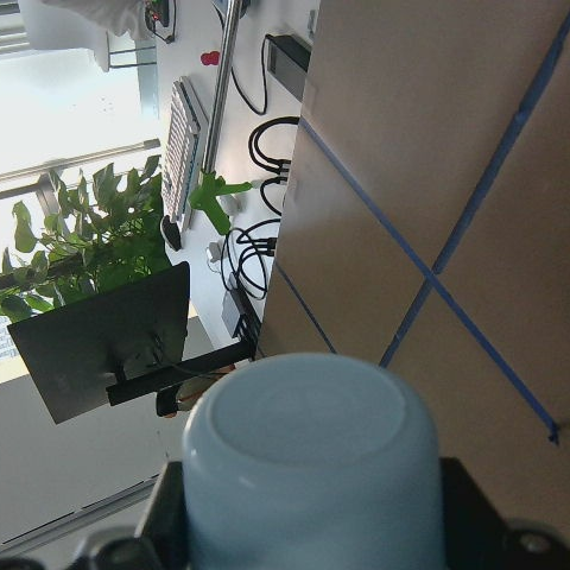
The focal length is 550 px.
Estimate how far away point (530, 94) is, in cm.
34.7
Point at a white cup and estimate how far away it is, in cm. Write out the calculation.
Pixel: (310, 450)
Endpoints: (183, 461), (437, 461)
Size in pixels = 437 - 183 = 254 px
Physical size ~ 5.4 cm
Depth = focal length * physical size / size in pixels = 550 * 5.4 / 254 = 11.7 cm
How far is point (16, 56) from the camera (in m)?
3.234
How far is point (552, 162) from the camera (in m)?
0.349
